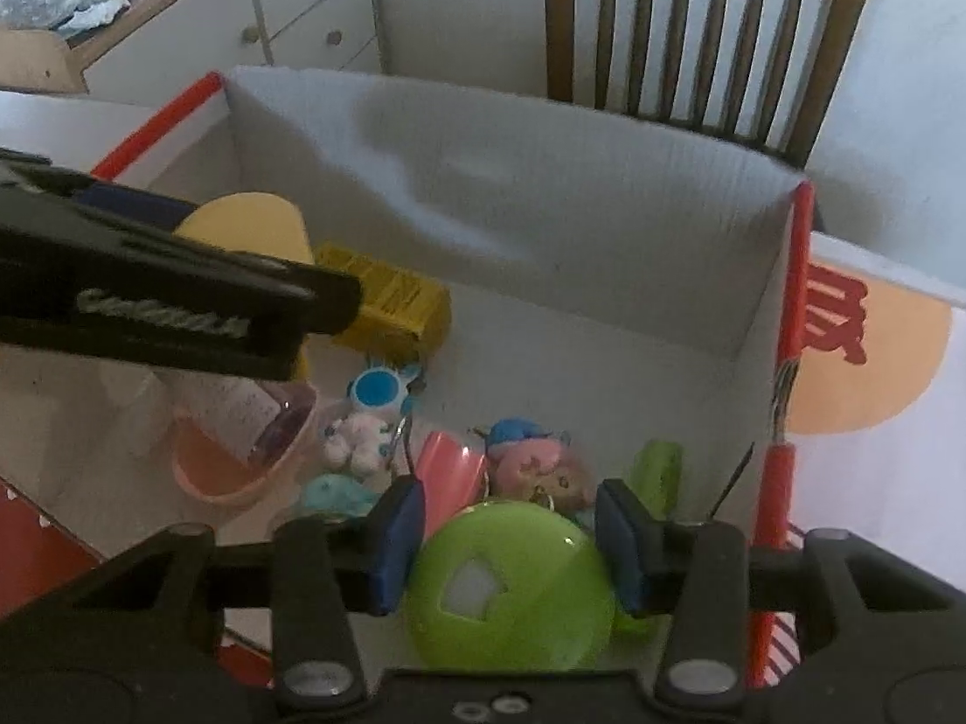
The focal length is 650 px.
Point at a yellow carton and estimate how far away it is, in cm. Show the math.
Position in the image: (402, 323)
Edge pixels: (361, 351), (391, 265)
Apparent size = sqrt((391 - 361)**2 + (351 - 265)**2) = 91 px
True size ~ 4.1 cm
Distance from the camera = focal length * true size / apparent size = 650 * 4.1 / 91 = 29.3 cm
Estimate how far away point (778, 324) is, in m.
0.19
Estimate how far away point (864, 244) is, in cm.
105.7
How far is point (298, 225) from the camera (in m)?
0.21
